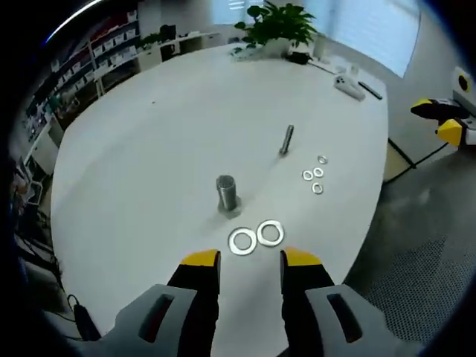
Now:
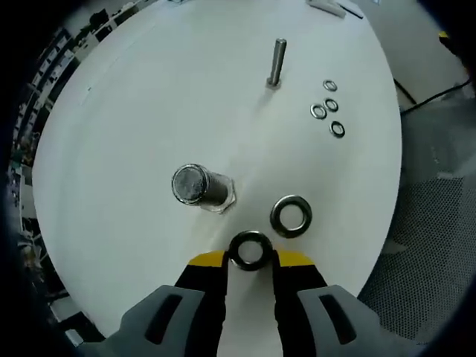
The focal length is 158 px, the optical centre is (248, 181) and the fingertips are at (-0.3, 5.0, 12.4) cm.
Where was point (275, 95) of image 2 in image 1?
[281, 160]
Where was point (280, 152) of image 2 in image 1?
[274, 194]
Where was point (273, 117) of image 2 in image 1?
[276, 174]
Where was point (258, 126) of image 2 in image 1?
[265, 176]
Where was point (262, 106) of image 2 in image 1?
[271, 165]
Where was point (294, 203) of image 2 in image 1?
[274, 226]
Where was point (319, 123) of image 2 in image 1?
[305, 183]
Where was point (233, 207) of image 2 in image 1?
[238, 215]
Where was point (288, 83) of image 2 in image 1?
[293, 155]
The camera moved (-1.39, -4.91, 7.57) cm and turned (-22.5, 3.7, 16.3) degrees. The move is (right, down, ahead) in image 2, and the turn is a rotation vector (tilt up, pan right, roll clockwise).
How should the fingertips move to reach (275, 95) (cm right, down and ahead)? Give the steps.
In image 1: (281, 160)
Lens distortion: too large to triangulate
Estimated depth ≈ 14.6 cm
Right of the camera ≈ 2.8 cm
Down from the camera ≈ -9.0 cm
From the fingertips = (right, down, depth) - fingertips = (2.8, -9.0, 14.6) - (-0.3, 5.0, 12.4) = (3.1, -14.0, 2.2) cm
Would closing now pinch that exact spot? no
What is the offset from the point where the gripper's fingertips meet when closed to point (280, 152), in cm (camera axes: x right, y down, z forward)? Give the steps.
In image 1: (274, 194)
Lens distortion: too large to triangulate
Estimated depth ≈ 13.6 cm
Right of the camera = (x - centre x) * depth / focal length = (280 - 248) * 13.6 / 158 = 2.8 cm
Down from the camera = (y - centre y) * depth / focal length = (152 - 181) * 13.6 / 158 = -2.5 cm
From the fingertips = (right, down, depth) - fingertips = (2.8, -2.5, 13.6) - (-0.3, 5.0, 12.4) = (3.1, -7.5, 1.2) cm
Would closing now pinch that exact spot? no
